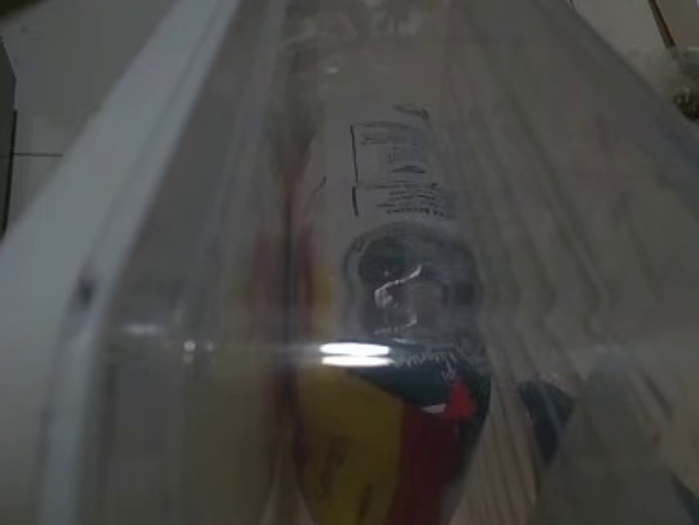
Prompt: what is distance of the spot at pixel (650, 46) to the camera
[cm]
Response: The depth is 108.2 centimetres.

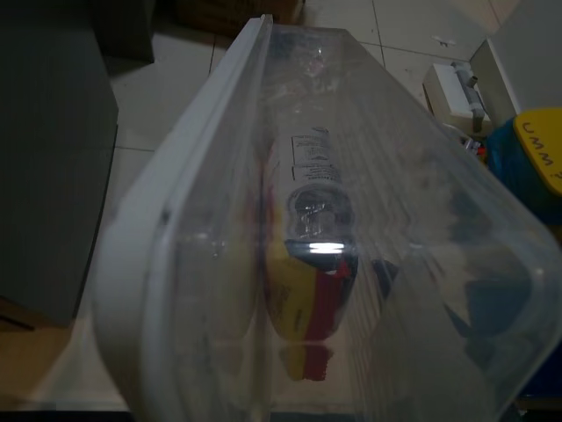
Prompt: what is distance of the spot at pixel (428, 87) to the camera
[cm]
Response: The depth is 113.2 centimetres.

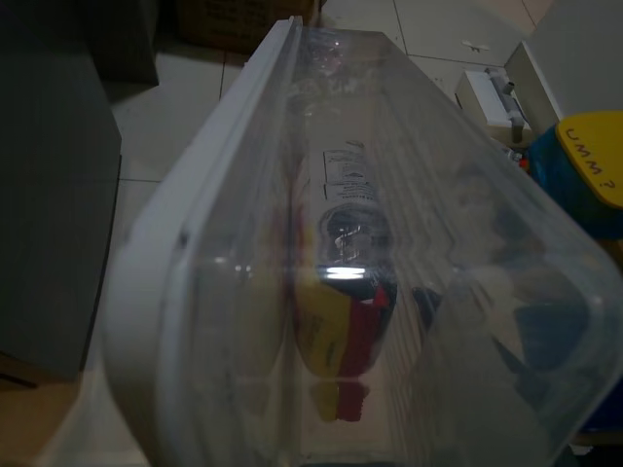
Prompt: what is distance of the blurred red-and-yellow labelled bottle at (341, 322) to the camera
[cm]
Response: The depth is 9.3 centimetres.

